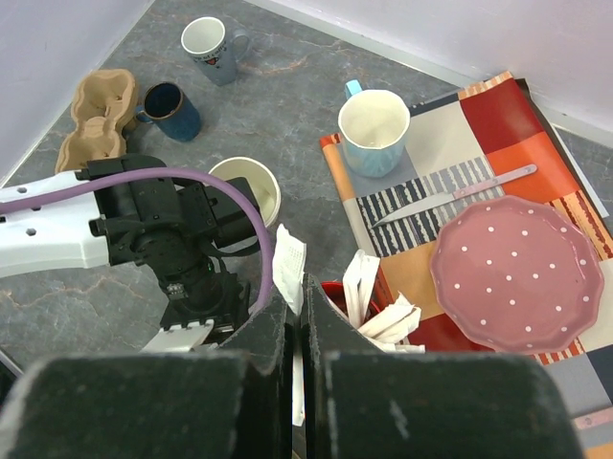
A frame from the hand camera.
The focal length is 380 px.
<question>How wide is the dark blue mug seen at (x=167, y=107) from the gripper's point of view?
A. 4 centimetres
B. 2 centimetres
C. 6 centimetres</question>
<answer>C.</answer>
